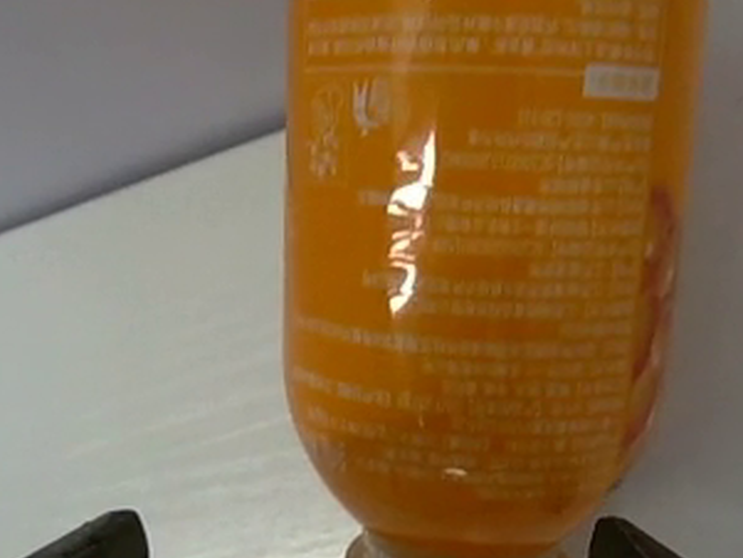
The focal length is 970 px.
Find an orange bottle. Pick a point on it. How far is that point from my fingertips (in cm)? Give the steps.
Where the fingertips would meet: pixel (361, 539), depth: about 14.9 cm
Orange bottle: pixel (482, 299), depth: about 13.2 cm
Forward = object depth - fingertip depth = 13.2 - 14.9 = -1.7 cm
Right of the fingertips: about 1.7 cm
Down from the fingertips: about -3.5 cm
Distance = sqrt(forward^2 + right^2 + down^2) = sqrt((-1.7)^2 + 1.7^2 + (-3.5)^2) = 4.2 cm
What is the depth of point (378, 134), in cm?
13.0
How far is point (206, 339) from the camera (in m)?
0.212
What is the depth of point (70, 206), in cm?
21.9
